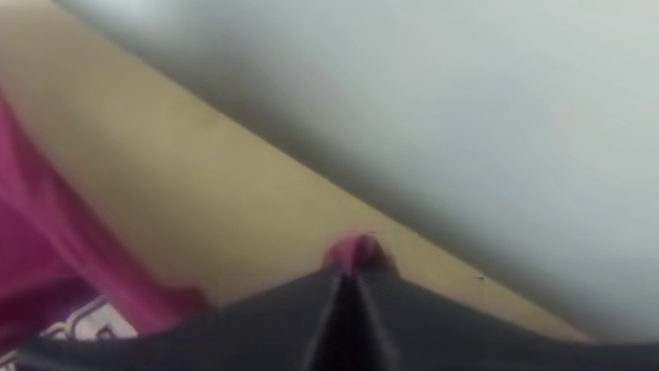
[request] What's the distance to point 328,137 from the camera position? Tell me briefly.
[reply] Somewhere near 477 mm.
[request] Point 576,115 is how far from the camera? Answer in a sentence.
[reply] Its depth is about 344 mm.
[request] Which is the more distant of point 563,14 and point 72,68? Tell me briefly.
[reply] Probably point 72,68.
